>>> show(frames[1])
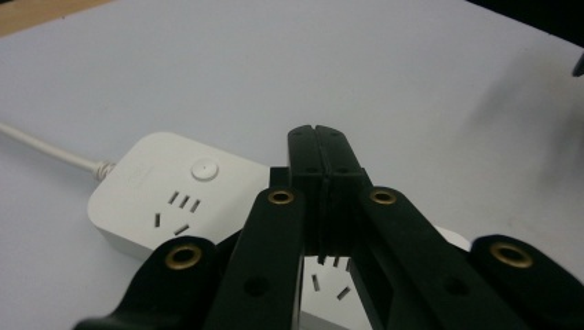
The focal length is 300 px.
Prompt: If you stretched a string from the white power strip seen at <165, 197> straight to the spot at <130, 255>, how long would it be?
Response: 42 mm

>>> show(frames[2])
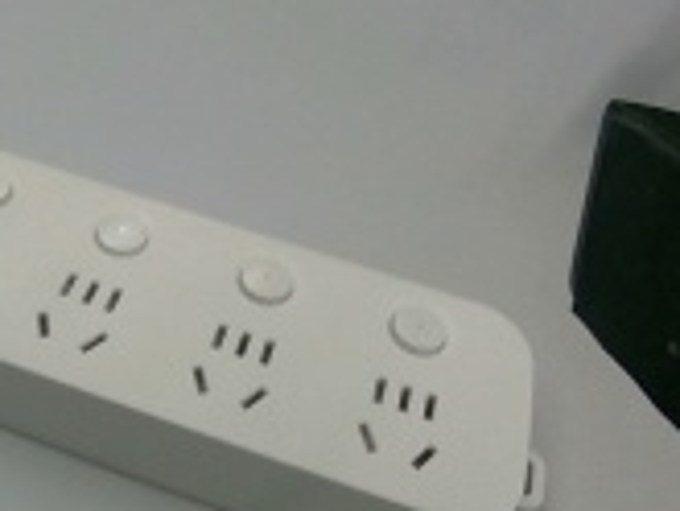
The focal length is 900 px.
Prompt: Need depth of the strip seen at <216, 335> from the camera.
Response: 230 mm

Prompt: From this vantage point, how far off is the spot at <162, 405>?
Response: 212 mm

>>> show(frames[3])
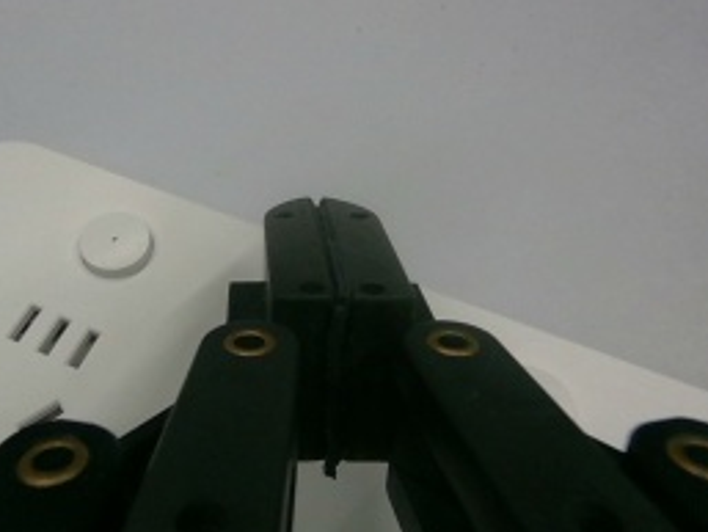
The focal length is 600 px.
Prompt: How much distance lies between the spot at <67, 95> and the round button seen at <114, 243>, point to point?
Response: 93 mm

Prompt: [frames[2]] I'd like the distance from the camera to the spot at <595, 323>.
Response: 108 mm

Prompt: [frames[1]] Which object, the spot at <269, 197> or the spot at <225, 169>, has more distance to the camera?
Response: the spot at <225, 169>

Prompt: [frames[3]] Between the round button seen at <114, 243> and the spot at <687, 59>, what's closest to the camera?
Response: the round button seen at <114, 243>

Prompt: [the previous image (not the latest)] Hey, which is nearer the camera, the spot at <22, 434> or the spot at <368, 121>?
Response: the spot at <22, 434>

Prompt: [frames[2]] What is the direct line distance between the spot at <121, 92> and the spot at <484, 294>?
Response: 151 mm

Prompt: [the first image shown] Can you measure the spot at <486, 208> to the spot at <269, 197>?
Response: 202 mm

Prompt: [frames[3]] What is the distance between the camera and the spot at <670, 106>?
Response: 214 mm

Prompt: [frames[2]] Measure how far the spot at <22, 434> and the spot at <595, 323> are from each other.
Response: 170 mm

